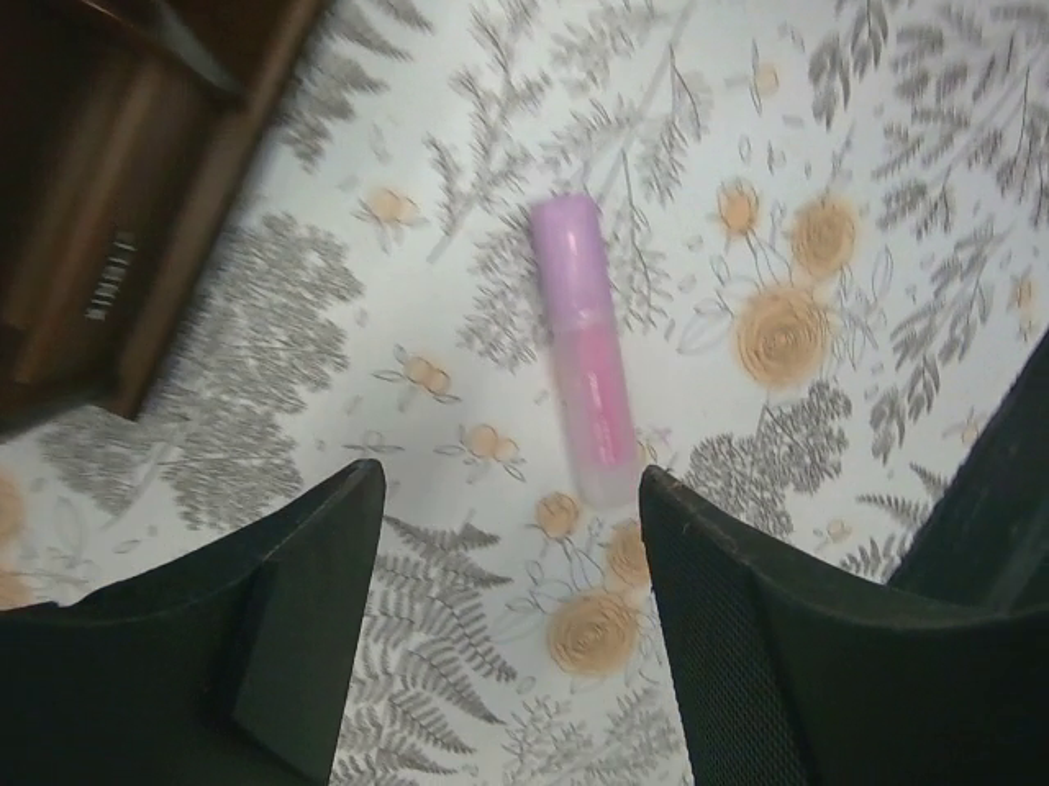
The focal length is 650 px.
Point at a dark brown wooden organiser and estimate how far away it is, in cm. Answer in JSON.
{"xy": [140, 102], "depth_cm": 16.0}
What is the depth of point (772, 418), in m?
0.267
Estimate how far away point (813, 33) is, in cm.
23.8
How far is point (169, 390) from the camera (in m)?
0.230
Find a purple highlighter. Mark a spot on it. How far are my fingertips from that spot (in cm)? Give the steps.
Where the fingertips would meet: at (505, 476), depth: about 14.9 cm
Purple highlighter: at (566, 230), depth: about 22.1 cm
Forward = object depth - fingertip depth = 22.1 - 14.9 = 7.2 cm
Right of the fingertips: about 2.0 cm
Down from the fingertips: about -7.6 cm
Straight-line distance = sqrt(forward^2 + right^2 + down^2) = sqrt(7.2^2 + 2.0^2 + (-7.6)^2) = 10.7 cm
